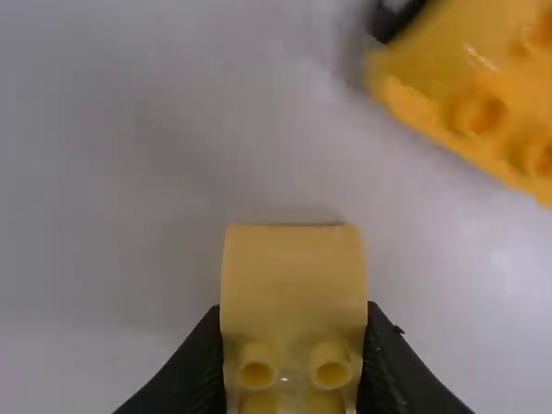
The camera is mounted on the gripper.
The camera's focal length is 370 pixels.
1. Given that the dark wheel at pixel x=408, y=0 won't move, must the small yellow block at pixel x=292, y=283 go left or right to reach it?
right
2. Considering only the image's vertical axis, to reach the small yellow block at pixel x=292, y=283, which way does the dark wheel at pixel x=408, y=0 need to move?
down
